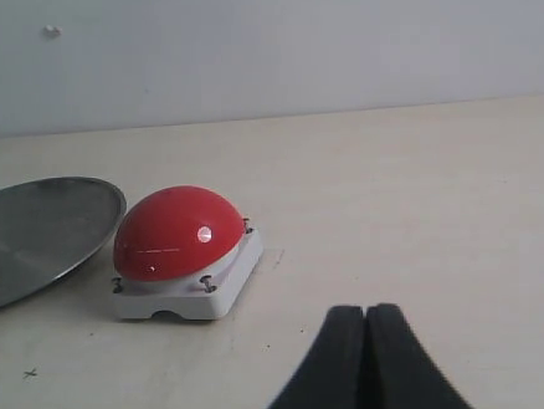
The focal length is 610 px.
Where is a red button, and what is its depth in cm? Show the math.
Position in the image: (176, 231)
Opposite edges: (113, 251), (261, 254)
Size in pixels = √((261 − 113)² + (254 − 251)²) = 148 px
Actual size ≈ 10.3 cm
Distance from the camera = focal length × actual size / size in pixels = 610 × 10.3 / 148 = 42.5 cm
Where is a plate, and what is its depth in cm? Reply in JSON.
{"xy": [25, 234], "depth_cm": 55.8}
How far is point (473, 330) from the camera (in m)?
0.381
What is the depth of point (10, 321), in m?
0.449
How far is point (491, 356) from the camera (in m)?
0.361
